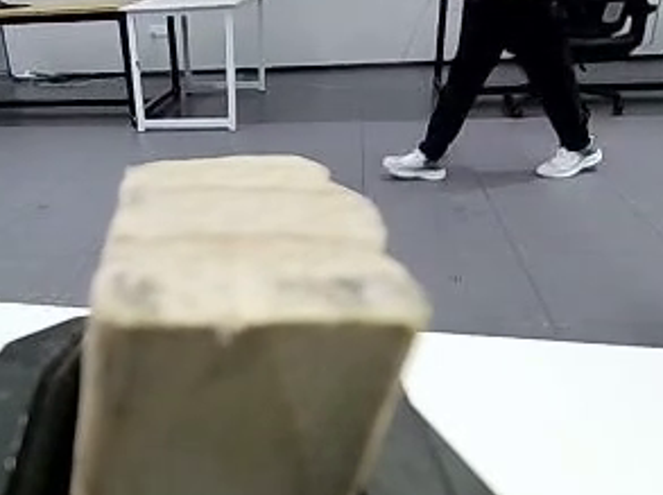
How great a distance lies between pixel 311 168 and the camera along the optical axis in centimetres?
8.4

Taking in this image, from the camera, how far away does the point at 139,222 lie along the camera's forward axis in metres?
0.065

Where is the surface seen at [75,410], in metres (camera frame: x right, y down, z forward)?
(-0.026, 0.017, 0.067)

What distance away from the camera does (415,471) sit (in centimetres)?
6.7

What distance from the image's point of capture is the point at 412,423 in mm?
73

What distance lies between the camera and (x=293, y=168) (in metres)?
0.083

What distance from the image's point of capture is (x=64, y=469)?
2.49 inches

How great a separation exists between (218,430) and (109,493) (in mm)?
11

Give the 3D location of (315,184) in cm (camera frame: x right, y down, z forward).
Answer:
(-0.2, -0.7, 7.9)

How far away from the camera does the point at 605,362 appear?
0.389 metres

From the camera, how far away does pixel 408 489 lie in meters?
0.065

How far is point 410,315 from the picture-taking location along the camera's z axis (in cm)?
5.7

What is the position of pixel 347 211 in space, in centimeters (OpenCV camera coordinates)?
(0.1, -0.4, 7.3)
